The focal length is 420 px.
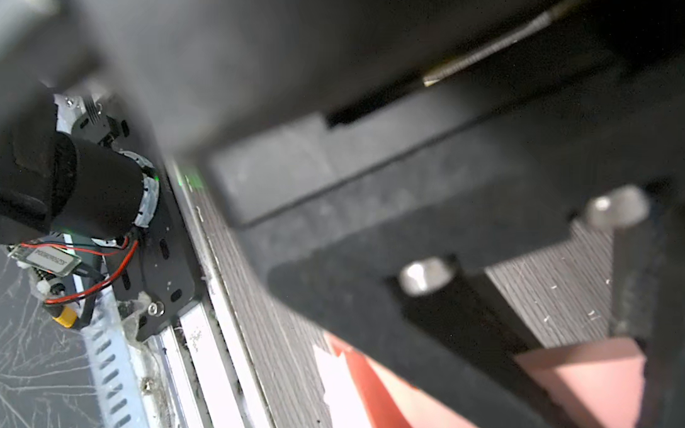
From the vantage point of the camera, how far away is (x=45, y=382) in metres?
0.37

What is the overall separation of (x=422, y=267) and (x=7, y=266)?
19.37 inches

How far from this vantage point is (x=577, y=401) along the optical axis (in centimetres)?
6.4

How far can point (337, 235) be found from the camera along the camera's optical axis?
46 millimetres

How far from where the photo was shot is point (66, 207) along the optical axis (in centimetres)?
29.9

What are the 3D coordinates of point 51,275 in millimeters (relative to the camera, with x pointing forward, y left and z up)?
(353, 216, -44)

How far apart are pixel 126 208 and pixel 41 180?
0.214 ft

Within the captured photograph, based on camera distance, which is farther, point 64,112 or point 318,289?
point 64,112

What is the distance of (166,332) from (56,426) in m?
0.12

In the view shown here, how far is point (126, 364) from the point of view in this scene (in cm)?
33.7

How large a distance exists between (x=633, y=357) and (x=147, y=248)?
34.2 cm

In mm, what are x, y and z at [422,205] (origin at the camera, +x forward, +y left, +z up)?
(42, -8, 1)

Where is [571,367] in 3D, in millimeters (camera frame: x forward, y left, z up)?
(64, -37, -23)

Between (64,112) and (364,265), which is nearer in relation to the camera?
(364,265)

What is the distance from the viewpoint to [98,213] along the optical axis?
1.041ft

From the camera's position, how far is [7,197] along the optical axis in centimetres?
25.8

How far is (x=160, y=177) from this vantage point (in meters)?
0.36

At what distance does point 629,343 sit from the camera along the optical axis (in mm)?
62

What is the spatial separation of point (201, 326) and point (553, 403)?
0.939 feet

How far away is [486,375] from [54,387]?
0.41 m
